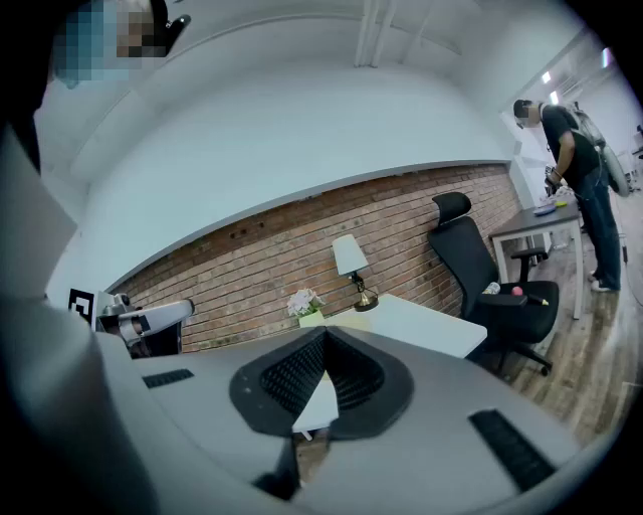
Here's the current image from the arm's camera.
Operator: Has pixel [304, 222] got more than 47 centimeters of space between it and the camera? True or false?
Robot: true
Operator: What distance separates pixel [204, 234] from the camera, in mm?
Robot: about 787 millimeters
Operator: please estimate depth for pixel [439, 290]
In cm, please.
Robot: about 88.7 centimeters
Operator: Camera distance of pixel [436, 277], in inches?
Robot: about 35.2 inches
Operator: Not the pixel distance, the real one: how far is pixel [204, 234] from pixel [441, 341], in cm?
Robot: about 118.7 centimeters
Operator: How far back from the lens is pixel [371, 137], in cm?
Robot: about 82.9 centimeters
